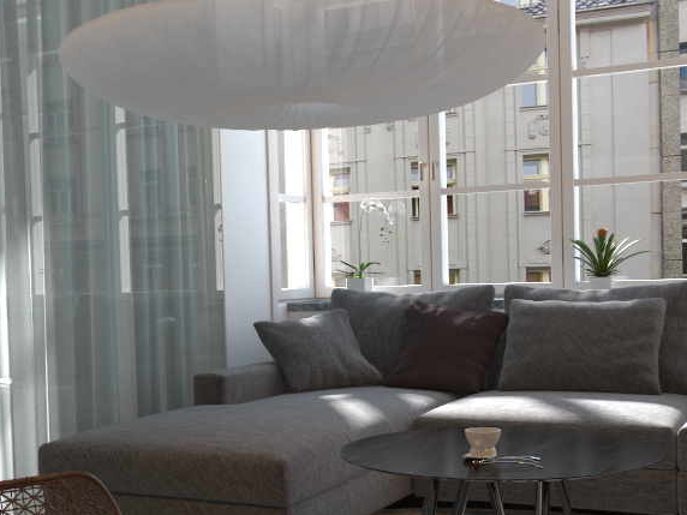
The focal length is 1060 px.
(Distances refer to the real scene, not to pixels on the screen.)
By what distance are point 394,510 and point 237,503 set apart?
1087 millimetres

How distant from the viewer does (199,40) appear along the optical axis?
8.82 feet

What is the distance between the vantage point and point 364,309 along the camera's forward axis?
5.06 metres

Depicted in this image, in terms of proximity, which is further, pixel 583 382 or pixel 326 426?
pixel 583 382

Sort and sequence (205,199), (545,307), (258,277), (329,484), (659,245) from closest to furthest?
(329,484), (545,307), (205,199), (258,277), (659,245)

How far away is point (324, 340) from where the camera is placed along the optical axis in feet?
15.8

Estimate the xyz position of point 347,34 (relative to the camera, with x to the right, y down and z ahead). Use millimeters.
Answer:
(9, -551, 2669)

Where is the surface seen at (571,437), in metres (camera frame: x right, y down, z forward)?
(0.64, 0.51, 3.00)

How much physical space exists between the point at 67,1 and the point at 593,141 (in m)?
58.6

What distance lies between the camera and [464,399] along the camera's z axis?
4.32m

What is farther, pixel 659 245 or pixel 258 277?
pixel 659 245

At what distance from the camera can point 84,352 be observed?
4.09 m

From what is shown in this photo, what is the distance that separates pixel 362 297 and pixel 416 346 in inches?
19.8

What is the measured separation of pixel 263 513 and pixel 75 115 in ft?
5.90

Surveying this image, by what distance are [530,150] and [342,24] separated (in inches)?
2401

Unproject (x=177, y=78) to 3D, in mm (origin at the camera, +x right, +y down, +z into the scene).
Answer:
(-448, -480, 2871)

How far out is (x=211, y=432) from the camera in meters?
3.50

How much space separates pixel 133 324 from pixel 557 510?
73.7 inches

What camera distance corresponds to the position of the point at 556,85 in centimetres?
533

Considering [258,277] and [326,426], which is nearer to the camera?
[326,426]

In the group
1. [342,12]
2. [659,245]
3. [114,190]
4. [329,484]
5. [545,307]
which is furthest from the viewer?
[659,245]

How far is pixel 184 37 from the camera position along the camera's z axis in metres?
2.69

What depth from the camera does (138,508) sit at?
3.38 meters
